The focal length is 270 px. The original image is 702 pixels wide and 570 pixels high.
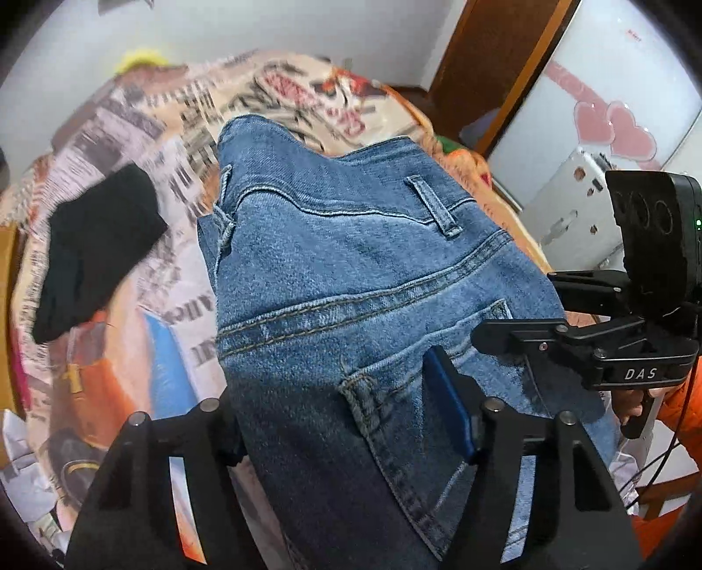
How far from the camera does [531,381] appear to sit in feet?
0.420

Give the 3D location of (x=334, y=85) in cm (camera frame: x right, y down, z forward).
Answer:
(-3.2, -36.8, 40.2)

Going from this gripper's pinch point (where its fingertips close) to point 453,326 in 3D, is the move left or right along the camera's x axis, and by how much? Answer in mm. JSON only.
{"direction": "right", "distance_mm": 51}

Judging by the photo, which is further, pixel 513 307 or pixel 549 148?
pixel 549 148

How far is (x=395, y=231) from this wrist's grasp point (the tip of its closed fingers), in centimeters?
6.8

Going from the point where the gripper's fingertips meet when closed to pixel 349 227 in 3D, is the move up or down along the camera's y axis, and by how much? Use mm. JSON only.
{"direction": "up", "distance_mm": 62}

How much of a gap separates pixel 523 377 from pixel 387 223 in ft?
0.404

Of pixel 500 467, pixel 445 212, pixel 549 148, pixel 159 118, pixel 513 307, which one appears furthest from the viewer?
pixel 549 148

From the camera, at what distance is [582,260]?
2.361 ft

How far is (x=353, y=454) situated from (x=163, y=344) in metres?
0.157

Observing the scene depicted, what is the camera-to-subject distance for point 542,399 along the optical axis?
0.125 m

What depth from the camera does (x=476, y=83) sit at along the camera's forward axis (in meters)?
1.413

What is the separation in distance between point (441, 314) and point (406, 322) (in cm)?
2.4

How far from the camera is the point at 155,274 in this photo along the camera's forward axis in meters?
0.206

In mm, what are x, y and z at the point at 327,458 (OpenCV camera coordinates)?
(-8, 58, 75)

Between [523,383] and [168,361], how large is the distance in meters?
0.228

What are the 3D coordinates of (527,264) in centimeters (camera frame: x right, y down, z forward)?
(11.0, -1.1, 14.3)

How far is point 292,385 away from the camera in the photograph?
79mm

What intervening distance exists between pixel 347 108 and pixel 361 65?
1578mm

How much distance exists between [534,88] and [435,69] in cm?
122.1

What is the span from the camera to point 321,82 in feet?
1.310

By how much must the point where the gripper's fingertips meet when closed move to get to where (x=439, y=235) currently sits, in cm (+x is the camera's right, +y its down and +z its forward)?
(5.3, -6.3, 2.5)

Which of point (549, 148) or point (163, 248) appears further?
point (549, 148)

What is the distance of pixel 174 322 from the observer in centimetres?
15.8

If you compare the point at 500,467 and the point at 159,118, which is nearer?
the point at 500,467

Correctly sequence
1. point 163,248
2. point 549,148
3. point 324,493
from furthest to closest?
1. point 549,148
2. point 163,248
3. point 324,493

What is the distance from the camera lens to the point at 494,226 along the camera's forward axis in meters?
0.156
